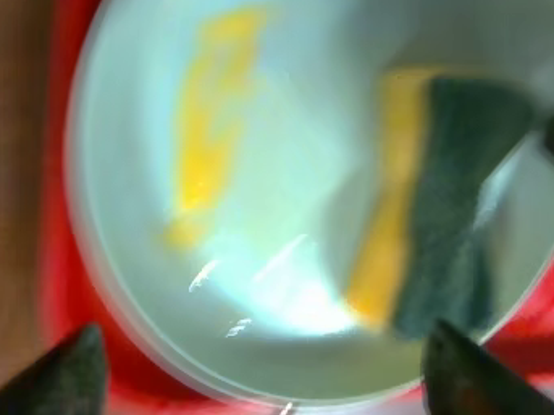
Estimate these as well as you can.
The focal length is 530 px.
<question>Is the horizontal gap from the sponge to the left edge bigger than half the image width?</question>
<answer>yes</answer>
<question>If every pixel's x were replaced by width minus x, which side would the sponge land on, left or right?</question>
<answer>left</answer>
